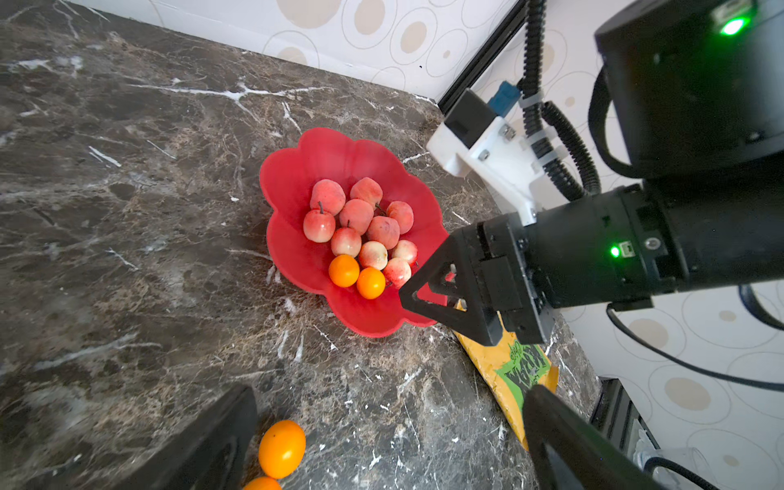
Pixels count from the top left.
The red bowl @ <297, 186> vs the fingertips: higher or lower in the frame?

higher

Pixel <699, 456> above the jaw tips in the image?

no

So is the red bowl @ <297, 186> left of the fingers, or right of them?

left

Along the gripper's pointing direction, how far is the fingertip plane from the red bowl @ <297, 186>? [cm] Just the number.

24.6

